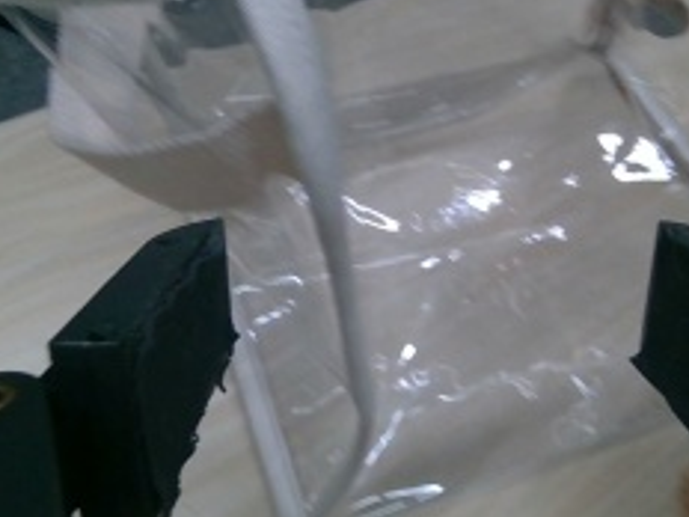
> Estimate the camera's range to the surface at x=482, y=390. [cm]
26.6 cm
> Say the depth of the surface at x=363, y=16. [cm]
37.0 cm
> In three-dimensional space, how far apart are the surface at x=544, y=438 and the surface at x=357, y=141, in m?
0.166 m
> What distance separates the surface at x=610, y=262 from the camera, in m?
0.298 m
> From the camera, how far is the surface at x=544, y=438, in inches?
10.1 in
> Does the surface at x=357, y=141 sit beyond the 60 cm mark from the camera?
No
